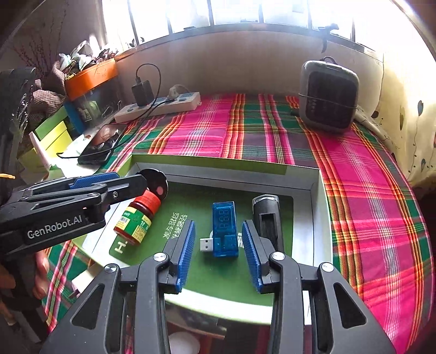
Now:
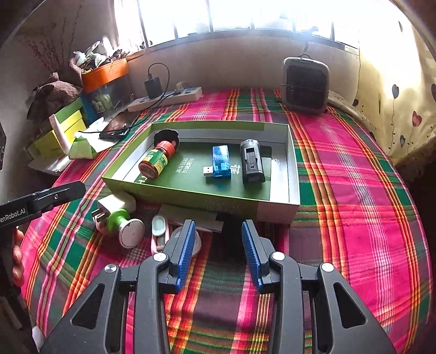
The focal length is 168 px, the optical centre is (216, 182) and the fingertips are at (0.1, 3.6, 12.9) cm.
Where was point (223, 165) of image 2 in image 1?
[227, 239]
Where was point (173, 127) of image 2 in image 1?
[159, 162]
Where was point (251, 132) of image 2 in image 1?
[266, 175]
